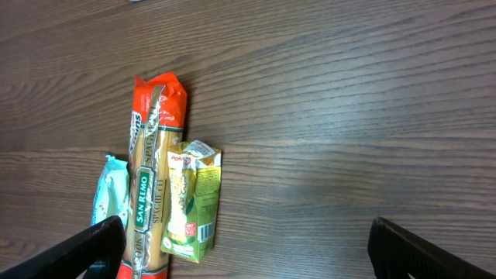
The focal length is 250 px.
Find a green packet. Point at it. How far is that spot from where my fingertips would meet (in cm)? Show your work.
Where the fingertips would meet: pixel (245, 230), depth ≈ 9.5 cm
Green packet: pixel (194, 159), depth ≈ 28.4 cm
Forward = object depth − fingertip depth = 28.4 − 9.5 = 18.9 cm
Right of the fingertips ≈ -5.8 cm
Down from the fingertips ≈ -1.1 cm
Total distance = √(forward² + right² + down²) = √(18.9² + (-5.8)² + (-1.1)²) = 19.8 cm
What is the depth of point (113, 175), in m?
0.319
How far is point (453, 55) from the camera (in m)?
0.240
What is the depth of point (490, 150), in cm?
23.0
